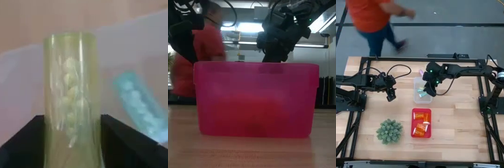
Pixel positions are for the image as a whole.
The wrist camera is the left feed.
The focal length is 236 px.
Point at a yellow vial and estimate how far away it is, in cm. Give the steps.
Position in the image: (71, 118)
Endpoints: (44, 118), (100, 113)
Size in the image = sqrt((100 - 44)^2 + (118 - 113)^2) = 56 px
Real size: about 2.3 cm
Distance from the camera = focal length * real size / size in the image = 236 * 2.3 / 56 = 9.7 cm
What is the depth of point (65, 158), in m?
0.090
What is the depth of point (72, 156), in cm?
9.0
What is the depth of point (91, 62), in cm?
10.0
